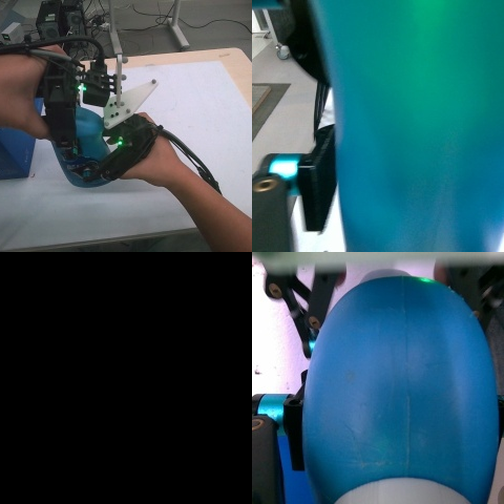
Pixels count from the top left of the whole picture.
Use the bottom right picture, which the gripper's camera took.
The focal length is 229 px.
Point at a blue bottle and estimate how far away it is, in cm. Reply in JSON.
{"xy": [399, 394], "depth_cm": 6.1}
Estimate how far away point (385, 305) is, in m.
0.068
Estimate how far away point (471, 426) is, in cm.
6.1
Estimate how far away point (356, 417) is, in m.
0.061
